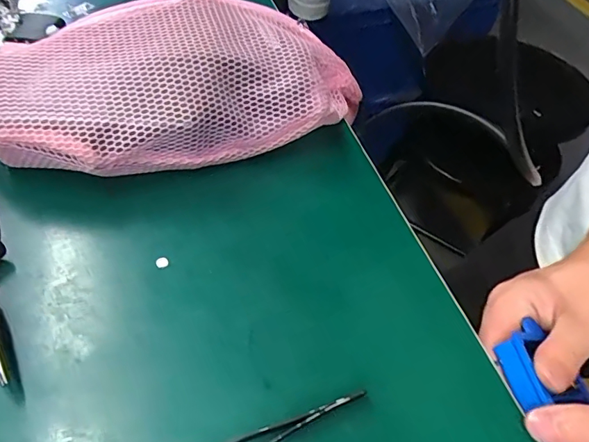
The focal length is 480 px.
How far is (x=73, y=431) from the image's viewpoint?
21.6 centimetres

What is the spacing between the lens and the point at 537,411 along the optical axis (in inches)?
9.43

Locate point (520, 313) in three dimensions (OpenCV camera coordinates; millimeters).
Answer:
(131, 54, 288)

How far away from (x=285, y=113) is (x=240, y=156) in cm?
4.2

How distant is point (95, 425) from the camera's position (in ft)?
0.718

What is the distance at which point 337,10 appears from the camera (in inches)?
37.84

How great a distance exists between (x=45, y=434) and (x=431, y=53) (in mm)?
1033

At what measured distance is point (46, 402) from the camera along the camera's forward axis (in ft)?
0.727

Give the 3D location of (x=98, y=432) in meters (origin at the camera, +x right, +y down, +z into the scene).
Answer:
(-0.090, 0.097, 0.217)

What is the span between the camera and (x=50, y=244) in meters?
0.274

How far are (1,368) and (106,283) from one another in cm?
6.7

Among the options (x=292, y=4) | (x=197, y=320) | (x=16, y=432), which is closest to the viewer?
(x=16, y=432)

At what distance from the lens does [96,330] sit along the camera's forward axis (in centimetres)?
24.6

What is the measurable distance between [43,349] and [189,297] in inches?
3.02

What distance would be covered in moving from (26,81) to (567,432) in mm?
340

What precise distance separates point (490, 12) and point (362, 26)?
12.42 inches

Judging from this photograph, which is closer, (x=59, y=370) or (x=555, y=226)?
(x=59, y=370)

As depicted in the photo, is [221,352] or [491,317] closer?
[221,352]

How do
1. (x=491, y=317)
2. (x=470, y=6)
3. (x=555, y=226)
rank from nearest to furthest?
1. (x=491, y=317)
2. (x=555, y=226)
3. (x=470, y=6)

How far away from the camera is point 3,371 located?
0.694 feet

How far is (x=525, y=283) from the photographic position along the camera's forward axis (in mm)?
297

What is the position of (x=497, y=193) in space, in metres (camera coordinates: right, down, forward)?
(0.400, -0.055, 0.967)
